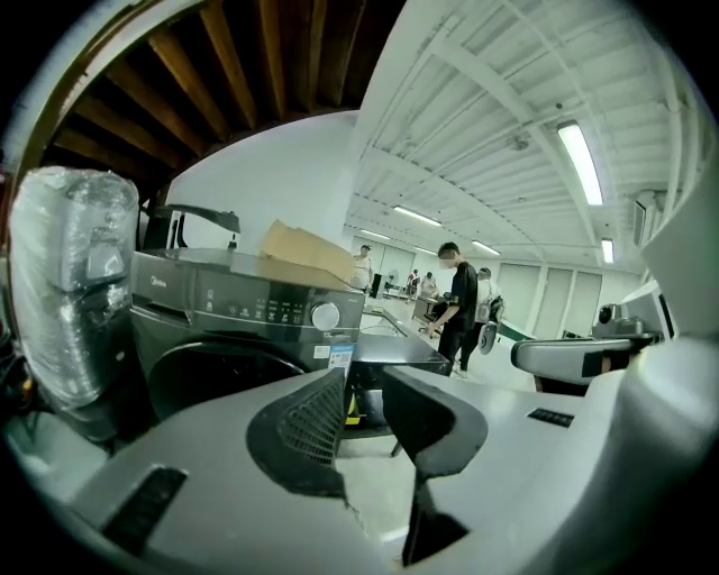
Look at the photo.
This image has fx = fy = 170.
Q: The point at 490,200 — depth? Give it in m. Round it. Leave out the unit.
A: 2.38
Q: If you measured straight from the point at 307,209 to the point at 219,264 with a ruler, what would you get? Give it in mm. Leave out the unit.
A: 1310
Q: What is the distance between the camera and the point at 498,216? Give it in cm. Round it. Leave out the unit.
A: 275
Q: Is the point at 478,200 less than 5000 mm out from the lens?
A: Yes.
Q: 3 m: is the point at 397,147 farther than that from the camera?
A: No.
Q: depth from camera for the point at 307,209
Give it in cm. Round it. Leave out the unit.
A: 144
